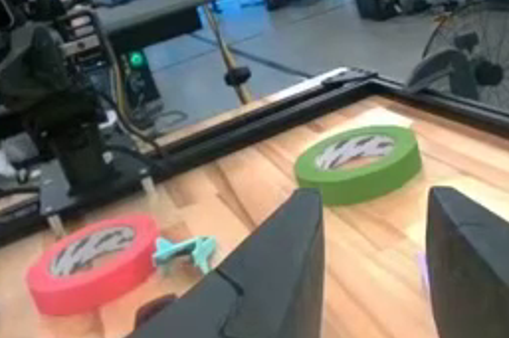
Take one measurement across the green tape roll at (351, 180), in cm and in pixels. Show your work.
Real span ≈ 11.2 cm
Edges: (299, 185), (416, 146)
Span in the image = √((416 − 299)² + (185 − 146)²) = 123 px
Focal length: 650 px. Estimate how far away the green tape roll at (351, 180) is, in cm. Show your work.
Depth = focal length × real span / span in the image = 650 × 11.2 / 123 = 59.2 cm
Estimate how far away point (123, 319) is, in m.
0.493
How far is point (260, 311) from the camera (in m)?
0.064
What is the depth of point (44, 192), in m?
0.739
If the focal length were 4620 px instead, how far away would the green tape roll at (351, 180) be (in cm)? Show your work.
Depth = focal length × real span / span in the image = 4620 × 11.2 / 123 = 420.7 cm
